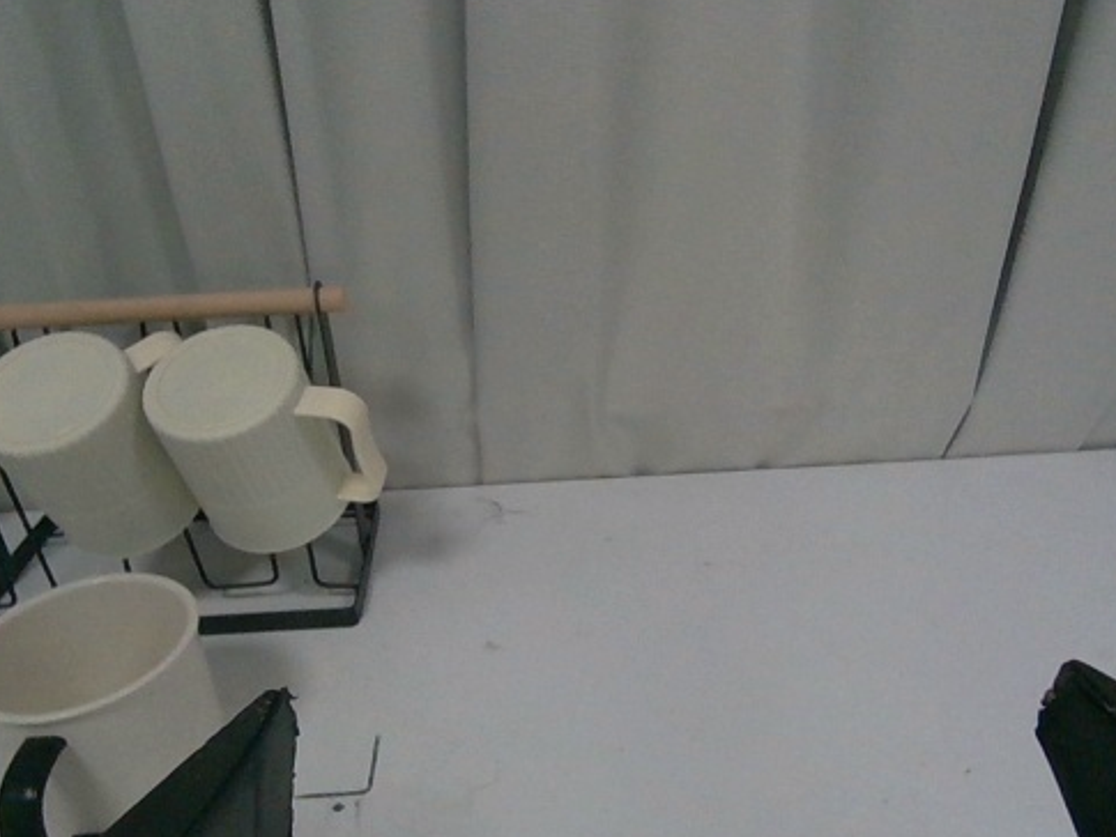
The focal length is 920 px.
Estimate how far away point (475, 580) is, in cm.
55.8
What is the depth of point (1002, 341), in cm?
59.5
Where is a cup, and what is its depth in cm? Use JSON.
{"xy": [247, 431], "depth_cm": 41.4}
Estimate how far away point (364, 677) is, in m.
0.487
